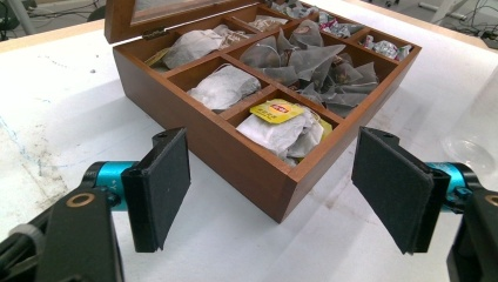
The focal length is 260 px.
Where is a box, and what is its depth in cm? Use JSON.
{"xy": [274, 183], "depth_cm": 15.2}
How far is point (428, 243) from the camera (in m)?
0.07
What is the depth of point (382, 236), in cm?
17.6
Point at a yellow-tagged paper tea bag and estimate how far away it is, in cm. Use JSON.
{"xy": [275, 111], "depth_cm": 17.8}
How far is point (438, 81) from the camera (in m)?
0.34
